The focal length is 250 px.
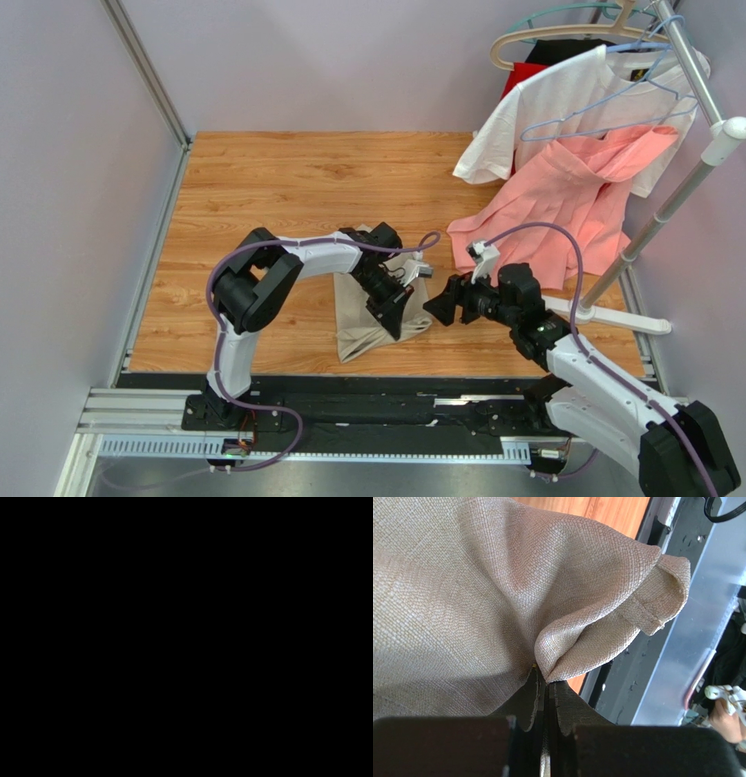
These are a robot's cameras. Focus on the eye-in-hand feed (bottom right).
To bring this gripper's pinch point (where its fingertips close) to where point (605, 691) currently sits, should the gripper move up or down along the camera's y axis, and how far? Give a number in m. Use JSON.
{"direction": "down", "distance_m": 0.035}

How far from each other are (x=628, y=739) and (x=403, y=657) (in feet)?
0.271

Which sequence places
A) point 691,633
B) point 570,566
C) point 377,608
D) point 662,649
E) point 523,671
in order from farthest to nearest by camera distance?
point 691,633
point 662,649
point 523,671
point 570,566
point 377,608

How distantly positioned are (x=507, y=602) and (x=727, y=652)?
986 mm

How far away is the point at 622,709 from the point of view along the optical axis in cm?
30.4

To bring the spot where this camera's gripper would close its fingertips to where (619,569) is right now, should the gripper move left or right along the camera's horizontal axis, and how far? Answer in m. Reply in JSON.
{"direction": "right", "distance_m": 0.029}

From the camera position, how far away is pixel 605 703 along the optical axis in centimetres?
26.9

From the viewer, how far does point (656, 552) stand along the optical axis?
0.287 ft

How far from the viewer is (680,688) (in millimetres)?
524

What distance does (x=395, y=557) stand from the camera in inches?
3.07

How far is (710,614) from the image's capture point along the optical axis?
18.99 inches

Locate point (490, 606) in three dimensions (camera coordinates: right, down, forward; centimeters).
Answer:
(-3.1, -1.4, 11.1)

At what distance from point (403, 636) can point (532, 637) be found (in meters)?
0.056

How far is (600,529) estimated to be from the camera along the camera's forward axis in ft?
0.299

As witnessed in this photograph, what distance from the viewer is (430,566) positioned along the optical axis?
88 millimetres

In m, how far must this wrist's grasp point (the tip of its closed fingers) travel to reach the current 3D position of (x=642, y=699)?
0.241

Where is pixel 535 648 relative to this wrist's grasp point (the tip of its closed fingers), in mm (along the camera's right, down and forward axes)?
(-4, -15, -36)

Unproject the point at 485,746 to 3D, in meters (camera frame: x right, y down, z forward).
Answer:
(-0.009, 0.014, 0.031)

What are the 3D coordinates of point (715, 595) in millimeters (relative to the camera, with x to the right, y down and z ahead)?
(276, -74, 456)

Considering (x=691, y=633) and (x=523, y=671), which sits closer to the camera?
(x=523, y=671)

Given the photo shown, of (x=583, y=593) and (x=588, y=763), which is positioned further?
(x=583, y=593)

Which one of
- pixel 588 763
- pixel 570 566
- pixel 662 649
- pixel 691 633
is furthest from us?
pixel 691 633

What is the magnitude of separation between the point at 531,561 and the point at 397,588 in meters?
0.047

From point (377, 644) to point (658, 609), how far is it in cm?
9.7

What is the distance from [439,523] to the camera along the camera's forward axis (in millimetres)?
87

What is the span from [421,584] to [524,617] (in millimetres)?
43
